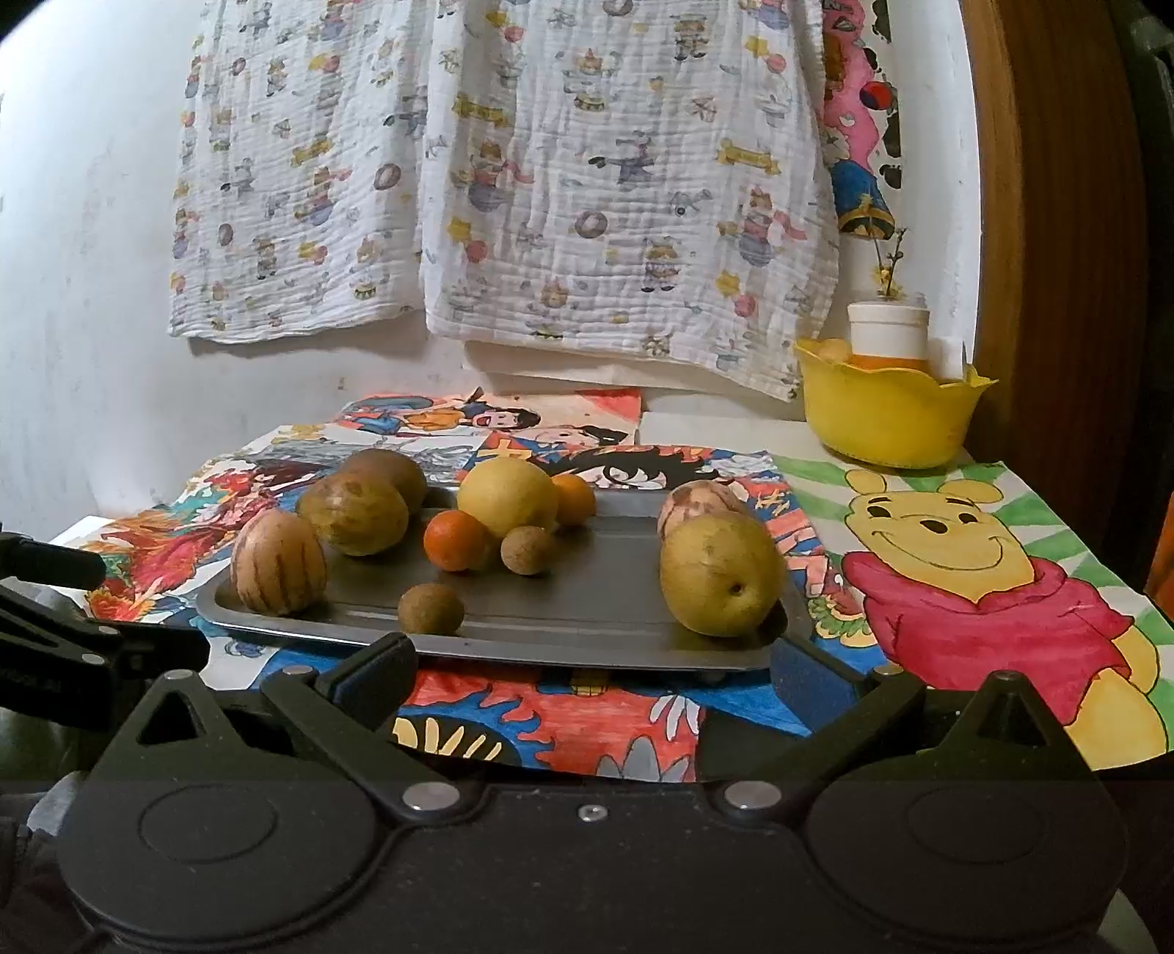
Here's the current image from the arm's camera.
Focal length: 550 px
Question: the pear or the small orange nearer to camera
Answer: pear

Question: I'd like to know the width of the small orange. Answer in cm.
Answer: 3.7

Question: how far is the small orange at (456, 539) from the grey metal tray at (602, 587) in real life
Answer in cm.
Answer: 8.2

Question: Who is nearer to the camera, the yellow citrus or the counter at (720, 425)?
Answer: yellow citrus

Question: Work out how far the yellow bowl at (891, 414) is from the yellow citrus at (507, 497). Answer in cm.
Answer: 33.5

